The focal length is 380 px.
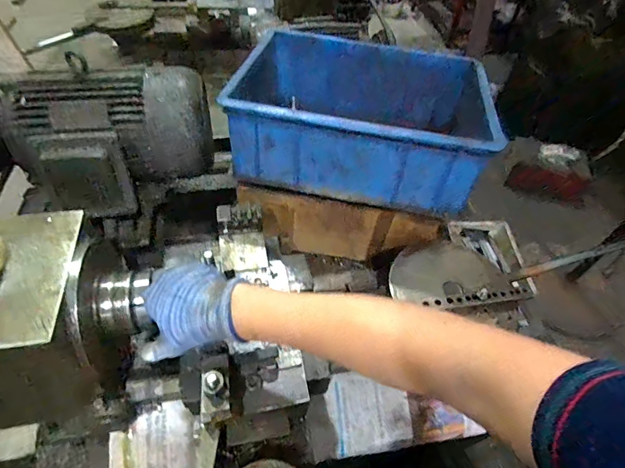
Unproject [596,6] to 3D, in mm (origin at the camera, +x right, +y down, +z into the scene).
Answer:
(1212, -968, 1622)

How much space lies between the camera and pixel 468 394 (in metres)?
0.258

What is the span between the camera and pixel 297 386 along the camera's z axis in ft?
1.348

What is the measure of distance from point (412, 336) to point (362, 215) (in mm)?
405

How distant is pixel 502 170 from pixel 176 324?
2357 mm

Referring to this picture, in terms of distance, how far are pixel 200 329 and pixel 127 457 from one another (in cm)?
31.2

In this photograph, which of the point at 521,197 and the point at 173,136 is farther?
the point at 521,197

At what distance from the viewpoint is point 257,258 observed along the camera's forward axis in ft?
1.834

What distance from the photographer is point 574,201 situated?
218.7 centimetres

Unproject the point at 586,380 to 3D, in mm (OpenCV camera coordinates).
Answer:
(154, 83, 214)

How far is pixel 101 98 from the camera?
0.592 meters

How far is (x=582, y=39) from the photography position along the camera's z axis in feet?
5.661

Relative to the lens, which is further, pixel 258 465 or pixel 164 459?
pixel 164 459

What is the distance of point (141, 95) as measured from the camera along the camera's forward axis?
1.968ft

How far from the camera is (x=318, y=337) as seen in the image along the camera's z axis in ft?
1.031

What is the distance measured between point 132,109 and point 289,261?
1.121ft

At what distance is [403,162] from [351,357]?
33.7 centimetres

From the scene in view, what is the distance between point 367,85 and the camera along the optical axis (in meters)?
0.758

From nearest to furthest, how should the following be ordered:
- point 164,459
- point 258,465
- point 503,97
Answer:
1. point 258,465
2. point 164,459
3. point 503,97

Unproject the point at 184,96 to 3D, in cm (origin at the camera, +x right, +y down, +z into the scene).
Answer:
(-20.5, -22.1, 61.1)

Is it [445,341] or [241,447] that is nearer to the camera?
[445,341]

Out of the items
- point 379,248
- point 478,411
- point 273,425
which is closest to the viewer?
point 478,411

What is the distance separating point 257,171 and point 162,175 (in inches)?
6.72
